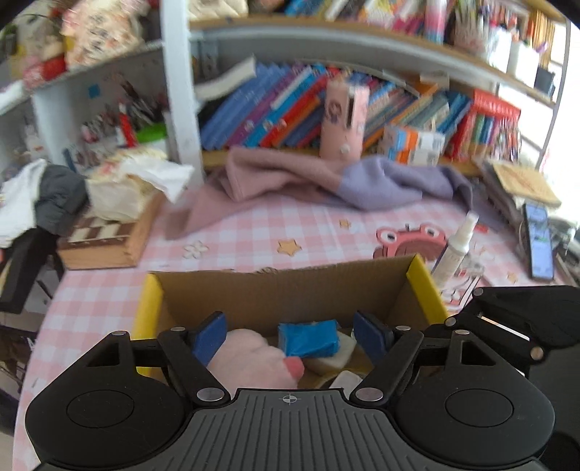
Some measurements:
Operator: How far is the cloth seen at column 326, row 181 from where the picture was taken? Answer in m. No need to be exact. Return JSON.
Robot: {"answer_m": 0.43}
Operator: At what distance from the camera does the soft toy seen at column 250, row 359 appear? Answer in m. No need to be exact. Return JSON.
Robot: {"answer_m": 0.20}
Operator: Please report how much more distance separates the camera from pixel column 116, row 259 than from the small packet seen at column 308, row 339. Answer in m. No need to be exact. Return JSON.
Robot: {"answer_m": 0.09}
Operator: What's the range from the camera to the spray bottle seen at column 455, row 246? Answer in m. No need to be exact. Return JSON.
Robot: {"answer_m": 0.31}
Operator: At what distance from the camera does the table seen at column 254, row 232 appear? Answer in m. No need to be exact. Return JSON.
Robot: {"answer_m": 0.42}
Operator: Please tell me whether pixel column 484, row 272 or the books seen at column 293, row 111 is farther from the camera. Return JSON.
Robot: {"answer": "books seen at column 293, row 111"}
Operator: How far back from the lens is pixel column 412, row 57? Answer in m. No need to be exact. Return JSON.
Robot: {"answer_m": 0.53}
